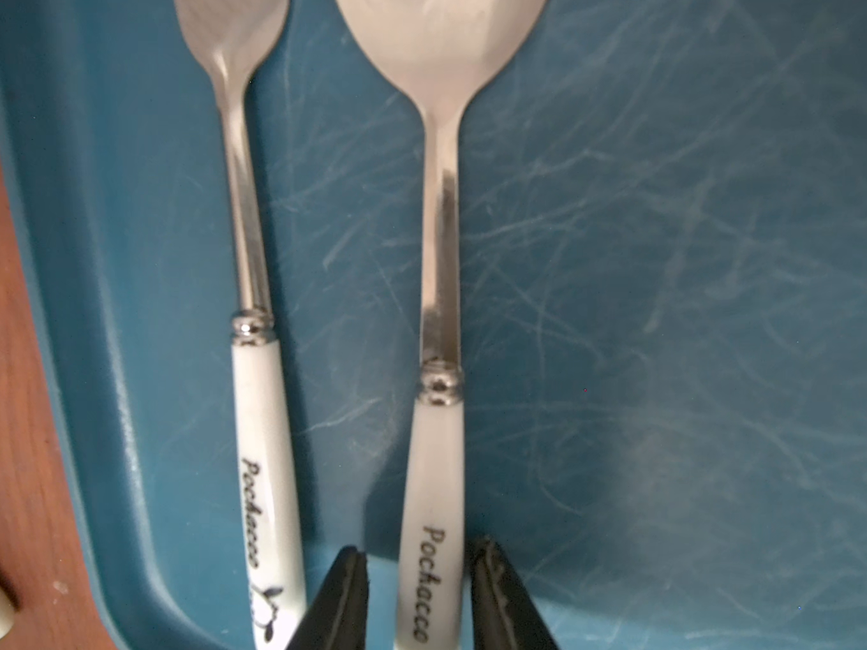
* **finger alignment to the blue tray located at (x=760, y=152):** 0.054 m to the right, 0.080 m up
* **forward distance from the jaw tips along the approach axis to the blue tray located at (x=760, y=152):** 0.012 m
